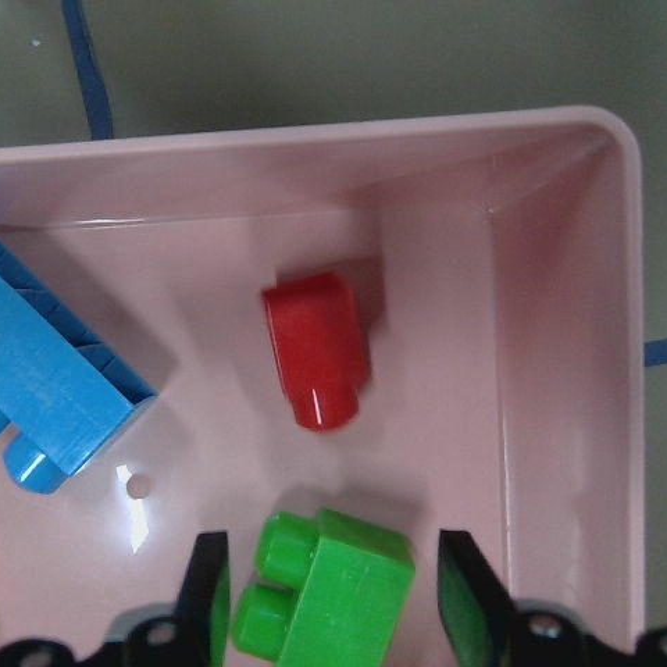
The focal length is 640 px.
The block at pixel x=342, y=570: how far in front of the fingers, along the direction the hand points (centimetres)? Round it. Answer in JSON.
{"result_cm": 8}

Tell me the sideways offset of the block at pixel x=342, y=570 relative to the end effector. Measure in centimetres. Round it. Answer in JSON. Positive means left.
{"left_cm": -1}

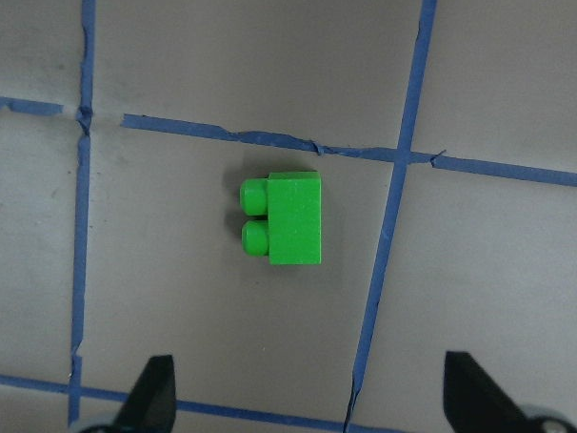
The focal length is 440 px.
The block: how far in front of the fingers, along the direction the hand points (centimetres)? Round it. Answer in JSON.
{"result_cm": 15}

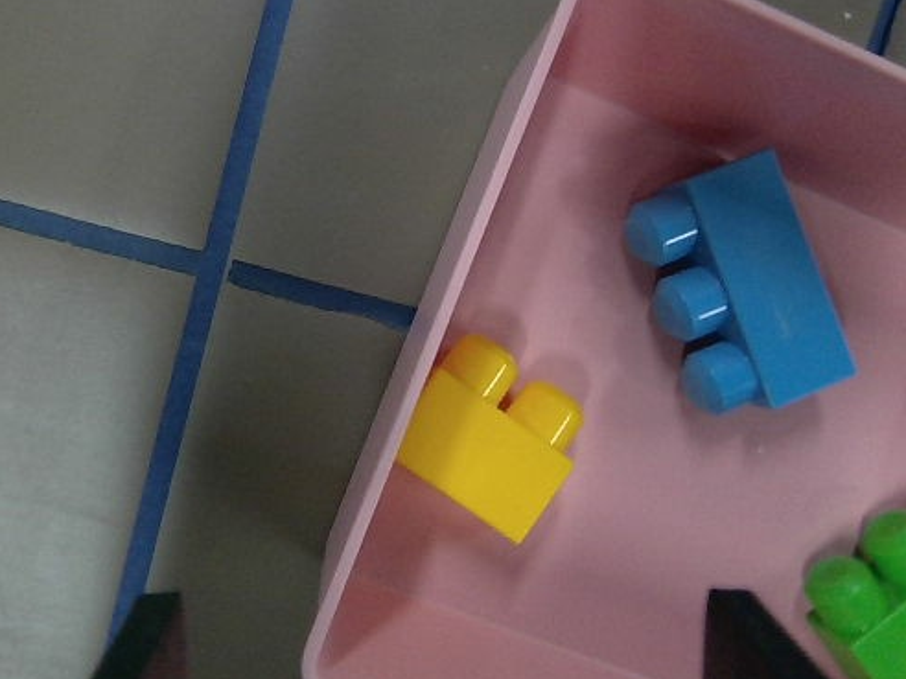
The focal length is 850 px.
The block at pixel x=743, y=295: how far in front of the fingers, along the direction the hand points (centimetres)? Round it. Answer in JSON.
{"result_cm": 18}

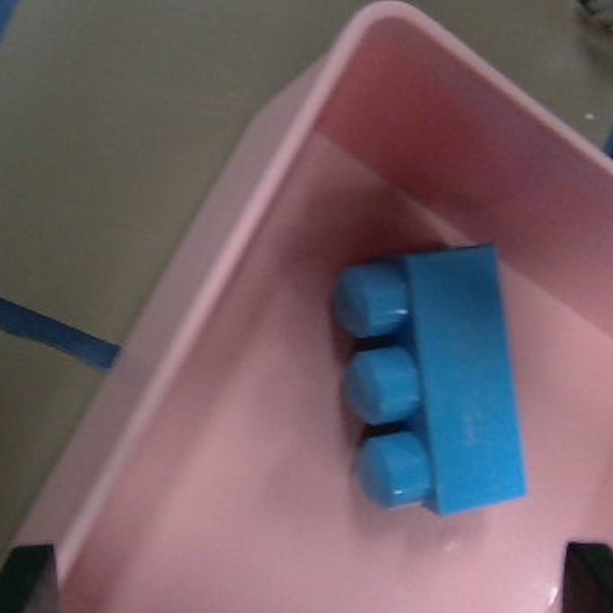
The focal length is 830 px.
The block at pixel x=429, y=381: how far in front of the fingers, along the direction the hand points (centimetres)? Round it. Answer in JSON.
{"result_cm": 15}

